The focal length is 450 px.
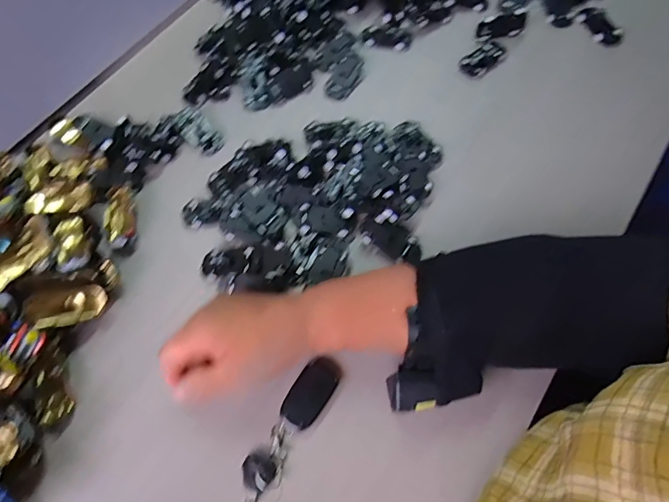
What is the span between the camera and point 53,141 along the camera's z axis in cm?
51.5

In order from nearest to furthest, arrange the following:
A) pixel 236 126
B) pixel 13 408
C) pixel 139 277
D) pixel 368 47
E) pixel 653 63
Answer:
pixel 13 408 → pixel 139 277 → pixel 236 126 → pixel 368 47 → pixel 653 63

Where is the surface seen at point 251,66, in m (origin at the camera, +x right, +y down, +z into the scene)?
(-0.103, -0.227, 0.546)

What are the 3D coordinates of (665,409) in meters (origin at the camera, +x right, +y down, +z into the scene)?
(0.163, 0.078, 0.230)

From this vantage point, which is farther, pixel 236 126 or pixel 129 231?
pixel 236 126

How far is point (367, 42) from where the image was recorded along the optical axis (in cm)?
58.2

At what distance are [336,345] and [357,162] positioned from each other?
21.6 cm

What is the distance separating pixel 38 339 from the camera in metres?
0.371

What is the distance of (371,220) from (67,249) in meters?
0.301

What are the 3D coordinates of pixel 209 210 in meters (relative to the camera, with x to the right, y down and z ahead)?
(-0.134, -0.043, 0.469)

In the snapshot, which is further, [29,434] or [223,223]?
[223,223]

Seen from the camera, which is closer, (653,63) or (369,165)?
(369,165)

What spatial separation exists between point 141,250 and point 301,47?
1.067 feet

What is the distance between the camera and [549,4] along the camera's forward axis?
602 mm

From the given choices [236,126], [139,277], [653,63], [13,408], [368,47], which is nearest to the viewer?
[13,408]

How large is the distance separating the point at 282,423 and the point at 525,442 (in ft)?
0.626

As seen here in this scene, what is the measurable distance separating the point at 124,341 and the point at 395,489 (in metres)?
0.274

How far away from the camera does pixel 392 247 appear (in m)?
0.443

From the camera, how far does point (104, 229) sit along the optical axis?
18.25 inches

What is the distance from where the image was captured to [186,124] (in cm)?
51.7

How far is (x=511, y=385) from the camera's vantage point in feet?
1.230

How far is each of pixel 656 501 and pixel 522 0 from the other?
1.994ft

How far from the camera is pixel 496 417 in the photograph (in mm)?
371
